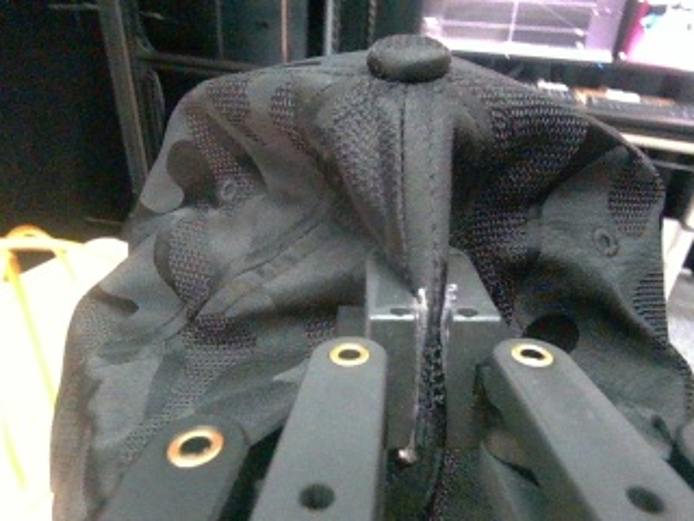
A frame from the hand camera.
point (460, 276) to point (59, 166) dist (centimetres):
172.1
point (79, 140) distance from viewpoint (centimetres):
154.9
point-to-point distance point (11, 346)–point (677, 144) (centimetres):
137.2
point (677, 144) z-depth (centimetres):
111.4
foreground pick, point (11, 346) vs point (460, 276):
point (460, 276)
